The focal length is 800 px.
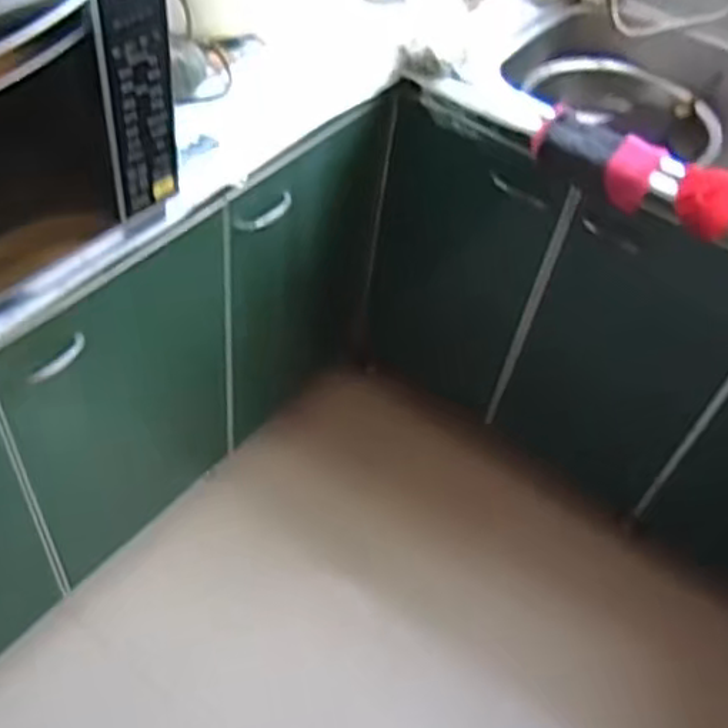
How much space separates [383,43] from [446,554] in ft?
3.20

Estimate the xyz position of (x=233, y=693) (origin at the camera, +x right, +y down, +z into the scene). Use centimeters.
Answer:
(-22.6, 57.1, 129.4)

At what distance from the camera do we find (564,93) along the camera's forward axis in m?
1.54

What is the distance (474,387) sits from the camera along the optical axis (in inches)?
65.44

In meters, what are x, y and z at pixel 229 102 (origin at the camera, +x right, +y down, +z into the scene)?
(-0.204, -0.368, 1.240)

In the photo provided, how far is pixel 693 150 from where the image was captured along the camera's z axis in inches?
58.09

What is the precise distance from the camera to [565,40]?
1582mm

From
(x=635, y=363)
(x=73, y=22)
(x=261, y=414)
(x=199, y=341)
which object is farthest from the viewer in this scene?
(x=261, y=414)

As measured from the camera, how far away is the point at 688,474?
147.4 cm

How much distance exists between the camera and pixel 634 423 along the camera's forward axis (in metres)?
1.48

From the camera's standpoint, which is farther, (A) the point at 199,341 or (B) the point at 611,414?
(B) the point at 611,414

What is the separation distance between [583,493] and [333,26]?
0.97m

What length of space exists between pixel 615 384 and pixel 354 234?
54.1 cm

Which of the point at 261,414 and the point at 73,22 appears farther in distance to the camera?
the point at 261,414

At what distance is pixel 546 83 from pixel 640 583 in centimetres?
96.2

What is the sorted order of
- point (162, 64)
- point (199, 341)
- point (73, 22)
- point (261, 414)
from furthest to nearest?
point (261, 414) → point (199, 341) → point (162, 64) → point (73, 22)

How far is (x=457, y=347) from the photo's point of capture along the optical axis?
1635 millimetres

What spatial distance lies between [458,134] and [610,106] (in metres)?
0.39

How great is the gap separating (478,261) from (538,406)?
311mm

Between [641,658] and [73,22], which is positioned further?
[641,658]

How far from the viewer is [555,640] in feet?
5.50

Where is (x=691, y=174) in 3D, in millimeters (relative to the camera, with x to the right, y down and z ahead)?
(442, -242, 1196)

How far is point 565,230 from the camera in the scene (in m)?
1.34
